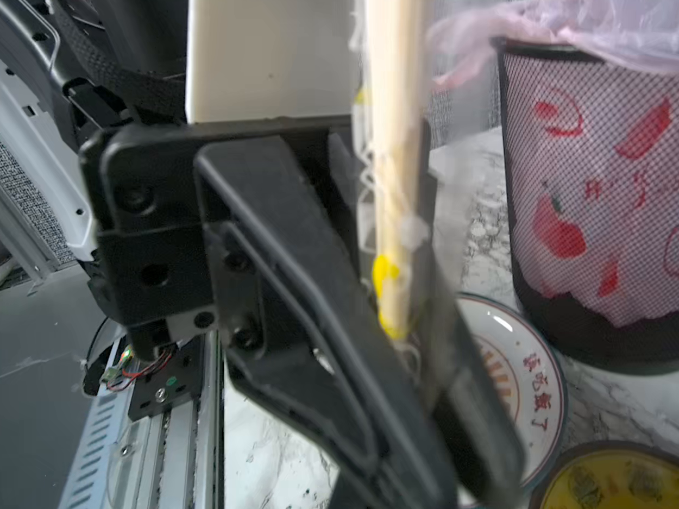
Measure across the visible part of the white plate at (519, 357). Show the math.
Real span ≈ 14.7 cm
Opposite edges: (497, 302), (553, 461)
Span in pixels = √((553 - 497)² + (461 - 302)²) = 169 px
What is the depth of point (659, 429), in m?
0.289
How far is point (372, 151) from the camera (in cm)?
6.5
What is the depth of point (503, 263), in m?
0.477
